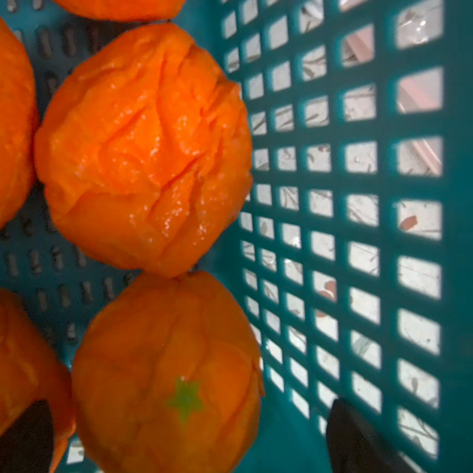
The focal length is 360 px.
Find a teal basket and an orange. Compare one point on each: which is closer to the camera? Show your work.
Teal basket: at (421, 33), depth: about 5.6 cm
Orange: at (168, 391), depth: about 8.6 cm
Compare the depths: 5.6 < 8.6
Closer: teal basket
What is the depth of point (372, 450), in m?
0.07
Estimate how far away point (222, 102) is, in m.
0.09
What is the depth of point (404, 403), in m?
0.07
